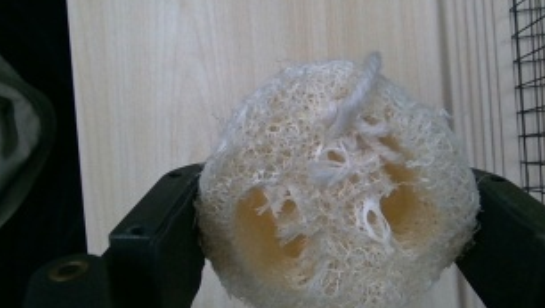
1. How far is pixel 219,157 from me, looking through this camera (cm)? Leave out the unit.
6.9
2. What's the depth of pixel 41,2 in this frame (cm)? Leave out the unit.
31.0
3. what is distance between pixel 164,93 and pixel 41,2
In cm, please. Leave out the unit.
16.8
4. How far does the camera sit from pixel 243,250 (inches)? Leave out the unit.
2.9
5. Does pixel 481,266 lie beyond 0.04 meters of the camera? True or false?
True
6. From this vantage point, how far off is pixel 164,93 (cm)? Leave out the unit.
22.3
